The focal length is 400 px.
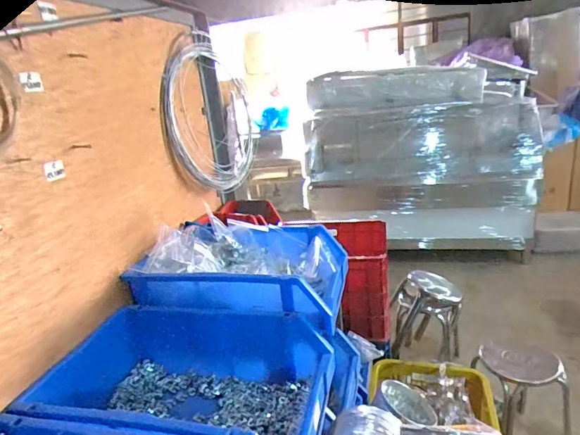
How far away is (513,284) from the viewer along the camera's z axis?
258.5cm

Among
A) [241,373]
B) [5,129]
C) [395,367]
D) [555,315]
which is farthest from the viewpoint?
[555,315]

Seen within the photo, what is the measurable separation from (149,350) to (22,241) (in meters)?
0.361

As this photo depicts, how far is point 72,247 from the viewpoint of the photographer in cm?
70.2

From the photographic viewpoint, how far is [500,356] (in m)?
1.586

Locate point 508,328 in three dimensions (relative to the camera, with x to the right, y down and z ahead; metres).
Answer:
(1.267, 0.643, 2.331)

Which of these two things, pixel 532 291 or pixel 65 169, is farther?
pixel 532 291

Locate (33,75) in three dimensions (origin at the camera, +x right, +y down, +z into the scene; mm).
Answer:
(-411, -227, 644)

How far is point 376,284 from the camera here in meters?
1.363

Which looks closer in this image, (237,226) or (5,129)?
(5,129)

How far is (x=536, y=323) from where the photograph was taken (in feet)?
7.586

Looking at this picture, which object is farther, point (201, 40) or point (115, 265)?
point (201, 40)

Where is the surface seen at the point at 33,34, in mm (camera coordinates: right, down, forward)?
(-423, -301, 663)

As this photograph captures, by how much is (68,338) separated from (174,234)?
32.6 cm

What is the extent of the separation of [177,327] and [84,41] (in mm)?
601

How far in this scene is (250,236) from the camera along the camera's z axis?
1005 millimetres

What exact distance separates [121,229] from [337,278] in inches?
18.77

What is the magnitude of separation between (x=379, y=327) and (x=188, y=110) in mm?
943

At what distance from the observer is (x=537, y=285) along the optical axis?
99.56 inches

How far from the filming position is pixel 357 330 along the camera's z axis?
1.382 meters

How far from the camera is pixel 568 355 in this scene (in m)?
2.103

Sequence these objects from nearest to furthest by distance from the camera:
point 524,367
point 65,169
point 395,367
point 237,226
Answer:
point 65,169 < point 237,226 < point 395,367 < point 524,367

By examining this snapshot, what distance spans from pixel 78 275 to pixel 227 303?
0.282m
